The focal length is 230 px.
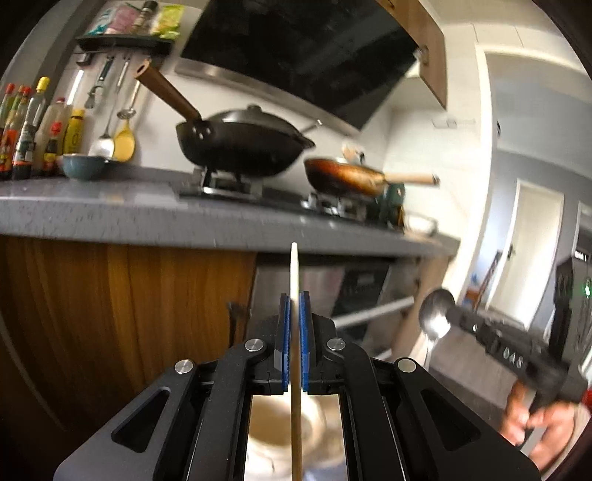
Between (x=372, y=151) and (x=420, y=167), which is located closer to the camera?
(x=420, y=167)

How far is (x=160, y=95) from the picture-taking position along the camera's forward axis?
9.87 inches

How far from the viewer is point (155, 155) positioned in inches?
24.36

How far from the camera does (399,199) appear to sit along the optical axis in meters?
1.093

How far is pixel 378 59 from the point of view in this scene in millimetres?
670

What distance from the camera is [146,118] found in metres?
0.554

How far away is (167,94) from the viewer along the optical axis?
10.20 inches

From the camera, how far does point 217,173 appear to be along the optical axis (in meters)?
0.547

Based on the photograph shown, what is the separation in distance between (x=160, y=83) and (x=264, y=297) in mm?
382

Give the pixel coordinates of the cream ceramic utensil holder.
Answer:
[276,426]

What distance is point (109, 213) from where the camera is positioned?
176mm

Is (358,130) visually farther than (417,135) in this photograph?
No

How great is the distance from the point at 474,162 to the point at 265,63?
1.035 m

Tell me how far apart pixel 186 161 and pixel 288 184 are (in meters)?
0.443

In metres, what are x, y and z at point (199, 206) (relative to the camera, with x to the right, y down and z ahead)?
(-0.119, -0.048, 0.262)

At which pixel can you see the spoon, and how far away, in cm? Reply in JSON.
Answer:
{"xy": [437, 315], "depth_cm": 18.7}

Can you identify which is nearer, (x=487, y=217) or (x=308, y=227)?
(x=308, y=227)

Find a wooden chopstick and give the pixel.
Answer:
(295, 274)

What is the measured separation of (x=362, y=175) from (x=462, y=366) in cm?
157.2

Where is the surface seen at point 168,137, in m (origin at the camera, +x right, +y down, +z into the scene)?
(-0.432, -0.365, 0.624)
